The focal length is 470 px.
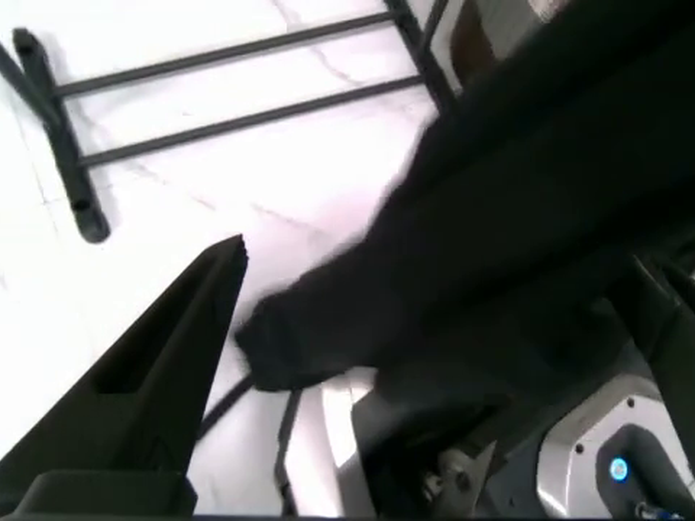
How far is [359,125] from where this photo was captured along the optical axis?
3.196 ft

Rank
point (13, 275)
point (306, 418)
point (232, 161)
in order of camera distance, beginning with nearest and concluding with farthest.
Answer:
point (306, 418) < point (13, 275) < point (232, 161)

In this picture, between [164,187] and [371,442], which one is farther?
[164,187]

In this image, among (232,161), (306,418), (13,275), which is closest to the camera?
(306,418)

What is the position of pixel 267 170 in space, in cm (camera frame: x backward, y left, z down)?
(-90.4, 14.8, -17.0)

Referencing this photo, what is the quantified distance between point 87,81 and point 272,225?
16.43 inches

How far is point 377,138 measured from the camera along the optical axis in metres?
0.974

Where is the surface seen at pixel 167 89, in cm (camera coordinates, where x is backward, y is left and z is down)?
(-91.4, 33.6, -32.3)

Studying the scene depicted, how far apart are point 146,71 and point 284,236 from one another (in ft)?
1.327

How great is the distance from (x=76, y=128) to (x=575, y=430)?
90.4cm

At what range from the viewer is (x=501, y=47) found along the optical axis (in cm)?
83.1

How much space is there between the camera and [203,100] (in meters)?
0.923

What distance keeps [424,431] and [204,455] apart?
1.173 ft

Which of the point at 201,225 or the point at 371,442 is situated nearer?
the point at 371,442

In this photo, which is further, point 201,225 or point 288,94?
point 288,94

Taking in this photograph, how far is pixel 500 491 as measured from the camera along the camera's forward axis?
1.062ft

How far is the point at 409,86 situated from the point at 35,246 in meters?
0.761

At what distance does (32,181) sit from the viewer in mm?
822

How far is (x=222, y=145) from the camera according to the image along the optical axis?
0.901 meters

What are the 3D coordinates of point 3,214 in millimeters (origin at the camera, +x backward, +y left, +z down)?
(-798, 549, -73)

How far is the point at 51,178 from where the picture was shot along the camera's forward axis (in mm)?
826

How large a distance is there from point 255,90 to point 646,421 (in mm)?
870

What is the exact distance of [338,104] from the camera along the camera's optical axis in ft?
3.207
